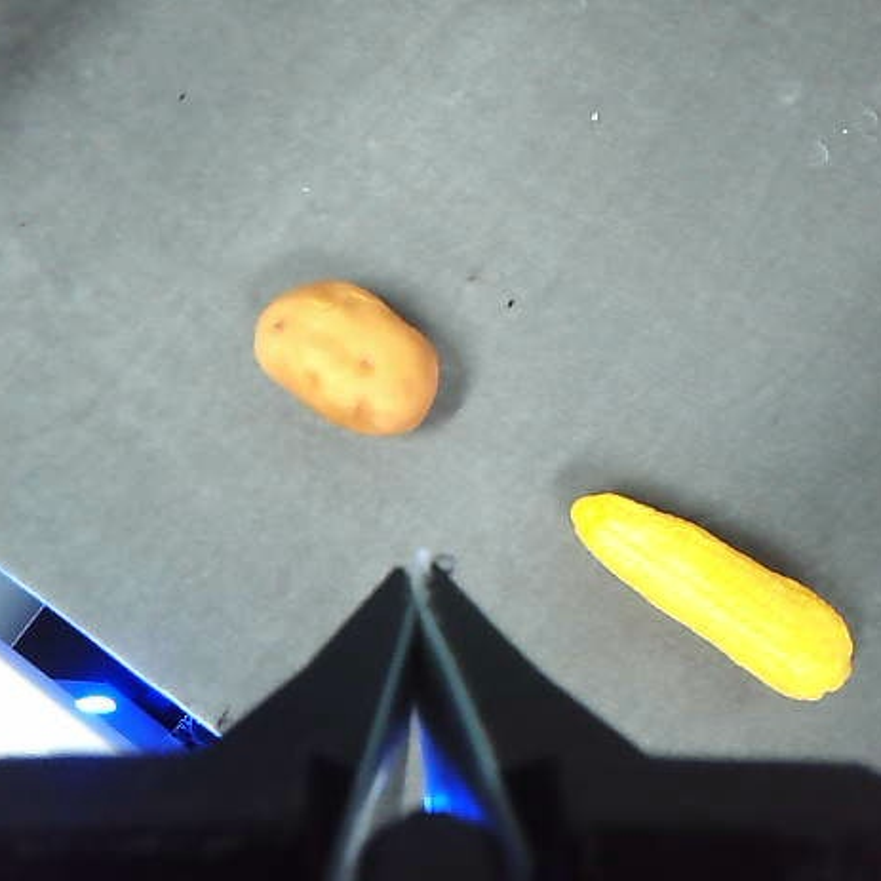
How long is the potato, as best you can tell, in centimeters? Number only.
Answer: 9.0
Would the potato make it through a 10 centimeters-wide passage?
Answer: Yes
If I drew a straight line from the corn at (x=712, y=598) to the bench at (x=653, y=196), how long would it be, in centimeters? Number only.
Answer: 21.2
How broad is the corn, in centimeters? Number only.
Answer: 4.1
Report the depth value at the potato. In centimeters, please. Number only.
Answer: 38.3
